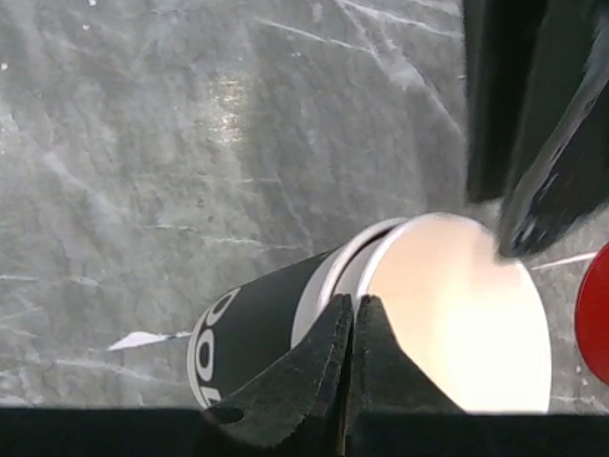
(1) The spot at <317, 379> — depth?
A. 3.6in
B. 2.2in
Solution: A. 3.6in
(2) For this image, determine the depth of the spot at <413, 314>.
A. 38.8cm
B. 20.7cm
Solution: B. 20.7cm
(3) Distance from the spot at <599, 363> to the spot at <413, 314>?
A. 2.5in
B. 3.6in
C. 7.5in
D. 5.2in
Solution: C. 7.5in
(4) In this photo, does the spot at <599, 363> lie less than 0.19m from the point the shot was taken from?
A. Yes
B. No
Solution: B. No
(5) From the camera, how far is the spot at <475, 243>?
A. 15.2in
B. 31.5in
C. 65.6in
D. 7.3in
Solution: D. 7.3in
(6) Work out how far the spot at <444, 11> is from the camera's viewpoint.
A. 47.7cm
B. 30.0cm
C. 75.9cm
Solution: B. 30.0cm
